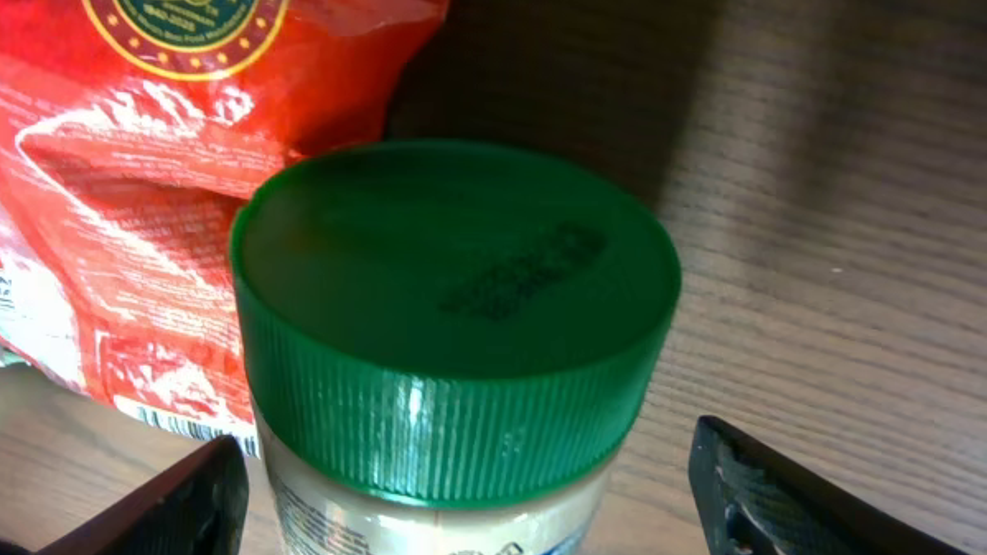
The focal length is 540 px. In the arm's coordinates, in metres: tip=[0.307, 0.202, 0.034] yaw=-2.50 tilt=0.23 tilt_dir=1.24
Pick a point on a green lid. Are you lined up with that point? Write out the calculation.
Green lid: pixel (457, 272)
Spot straight below the gripper: (491, 319)
Gap right in the picture ~ 0.002 m
Gap up in the picture ~ 0.042 m
Picture right, in the arm's axes = (cos(yaw), sin(yaw)) = (cos(-2.50), sin(-2.50)) = (-0.801, -0.598)
Picture up, in the arm's axes = (-sin(yaw), cos(yaw)) = (0.598, -0.801)
Move = gap right * picture right + gap up * picture up = 0.002 * (-0.801, -0.598) + 0.042 * (0.598, -0.801) = (0.024, -0.035) m
Target = tip + move = (0.307, 0.202) + (0.024, -0.035) = (0.331, 0.167) m
Length of the move = sqrt(0.024**2 + (-0.035)**2) = 0.042 m
Lined up (within 0.02 m)? 0.042 >= 0.02, so no
